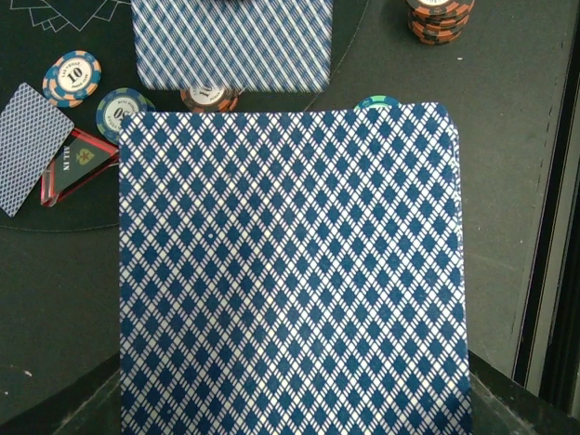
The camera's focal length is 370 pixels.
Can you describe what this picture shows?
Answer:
A blue and white patterned playing card is held close to the camera above a dark table with poker chips, other face-down cards and a triangular all-in marker.
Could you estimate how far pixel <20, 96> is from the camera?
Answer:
27.9 cm.
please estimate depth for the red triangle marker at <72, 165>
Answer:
27.0 cm.
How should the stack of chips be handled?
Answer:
Grip it gently and keep it upright
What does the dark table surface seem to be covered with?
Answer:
Dark felt or cloth
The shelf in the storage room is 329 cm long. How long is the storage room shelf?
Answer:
The storage room shelf is 329 cm long.
